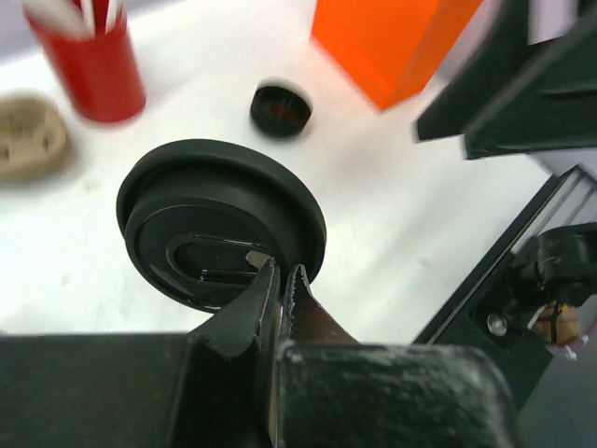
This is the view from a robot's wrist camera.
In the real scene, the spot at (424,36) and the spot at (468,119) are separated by 34 centimeters, point to point.
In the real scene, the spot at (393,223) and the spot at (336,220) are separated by 9 centimeters, point to point.
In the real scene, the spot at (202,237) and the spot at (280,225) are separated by 3 centimeters, point to point.
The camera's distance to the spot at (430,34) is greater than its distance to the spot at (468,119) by 27 centimeters.
